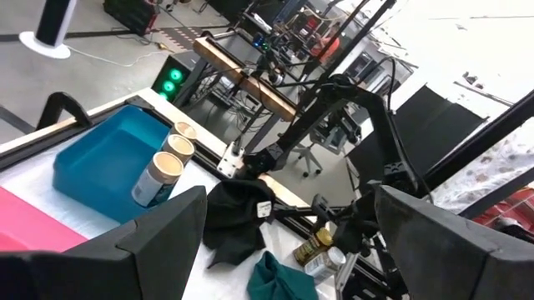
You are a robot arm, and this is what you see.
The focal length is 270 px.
**Would the gripper have to move left or right to meet the white-lidded spice jar at 162,172?**
left

**Need depth of the white-lidded spice jar at 162,172 from the camera. Report lengths in cm. Leave out the unit.**
47.5

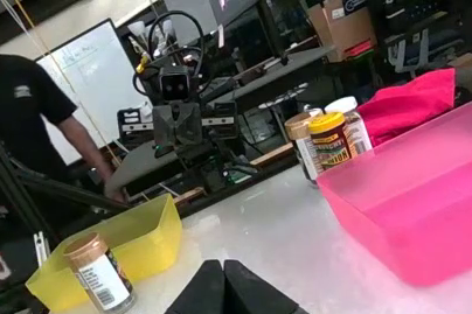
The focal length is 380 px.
**Would the gripper have to move left or right to meet the tan-lidded spice jar at 90,257?**
left

**Need depth of the tan-lidded spice jar at 90,257 from the camera. Report lengths in cm. Leave out the unit.**
50.0

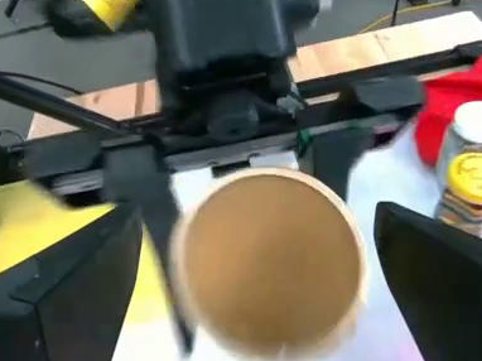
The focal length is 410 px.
**Would the gripper have to move left or right to meet the jar at 477,179?**
right

**Need depth of the jar at 477,179 from the camera. Report lengths in cm. Leave out the unit.**
34.0

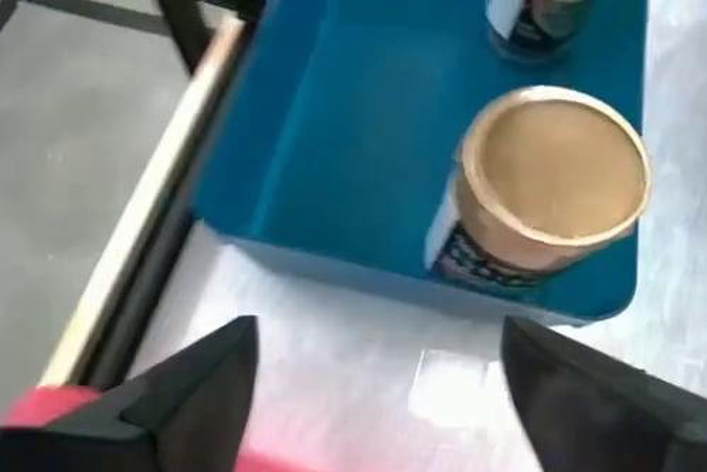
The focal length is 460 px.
**Would the gripper have to move left or right to meet the tan-lidded jar?**
right

**Need depth of the tan-lidded jar from the camera. Report lengths in cm. Leave out the unit.**
14.1

